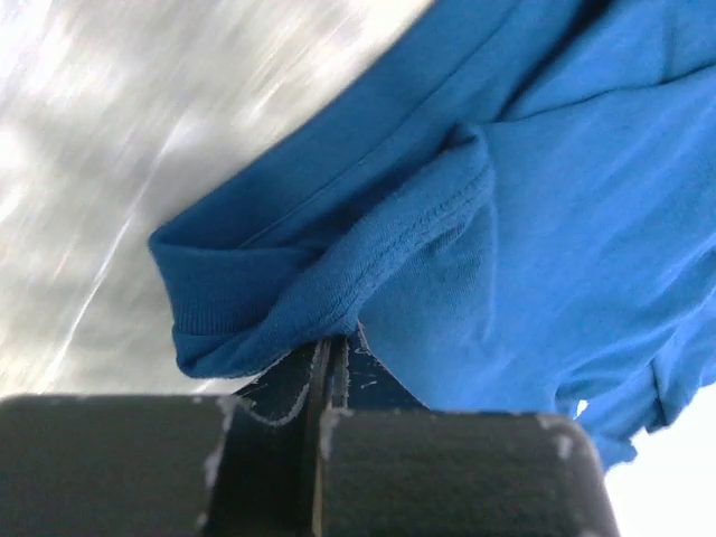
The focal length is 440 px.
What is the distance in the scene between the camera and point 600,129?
0.170 m

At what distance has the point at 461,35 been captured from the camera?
12.2 cm

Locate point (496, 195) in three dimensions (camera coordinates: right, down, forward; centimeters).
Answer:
(5.2, -2.8, 16.3)

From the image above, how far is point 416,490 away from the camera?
3.0cm

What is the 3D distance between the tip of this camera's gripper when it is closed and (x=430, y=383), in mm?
77

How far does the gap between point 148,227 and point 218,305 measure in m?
0.029

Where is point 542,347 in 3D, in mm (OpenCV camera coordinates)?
(104, 42, 244)

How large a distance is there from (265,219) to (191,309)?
0.032 meters

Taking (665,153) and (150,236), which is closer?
(150,236)

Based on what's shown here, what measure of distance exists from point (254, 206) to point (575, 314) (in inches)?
7.85

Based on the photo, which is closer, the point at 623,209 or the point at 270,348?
the point at 270,348

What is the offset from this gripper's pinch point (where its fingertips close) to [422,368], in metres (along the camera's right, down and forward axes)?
(0.035, 0.026, 0.046)

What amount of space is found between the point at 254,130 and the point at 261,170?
11 millimetres

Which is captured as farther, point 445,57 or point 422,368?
point 422,368

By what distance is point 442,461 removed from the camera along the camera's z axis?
0.102ft

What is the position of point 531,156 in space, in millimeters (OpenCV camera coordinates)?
(64, -42, 160)

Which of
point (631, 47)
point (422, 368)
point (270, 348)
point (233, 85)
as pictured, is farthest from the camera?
point (422, 368)

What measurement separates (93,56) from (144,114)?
0.54 inches

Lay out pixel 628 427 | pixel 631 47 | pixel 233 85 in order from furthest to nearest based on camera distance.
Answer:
1. pixel 628 427
2. pixel 631 47
3. pixel 233 85

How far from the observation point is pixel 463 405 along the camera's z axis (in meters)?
0.231

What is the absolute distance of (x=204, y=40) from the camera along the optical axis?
0.300 ft

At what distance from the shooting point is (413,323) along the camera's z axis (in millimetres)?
176

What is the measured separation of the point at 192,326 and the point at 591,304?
0.707ft

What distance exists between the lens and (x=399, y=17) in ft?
0.357

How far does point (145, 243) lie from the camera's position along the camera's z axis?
4.33 inches

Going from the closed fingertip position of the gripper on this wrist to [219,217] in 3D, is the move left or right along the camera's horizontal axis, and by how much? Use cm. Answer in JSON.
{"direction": "left", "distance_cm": 3.0}

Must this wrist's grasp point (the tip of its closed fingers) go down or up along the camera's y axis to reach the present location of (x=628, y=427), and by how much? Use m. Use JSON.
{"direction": "down", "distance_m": 0.151}
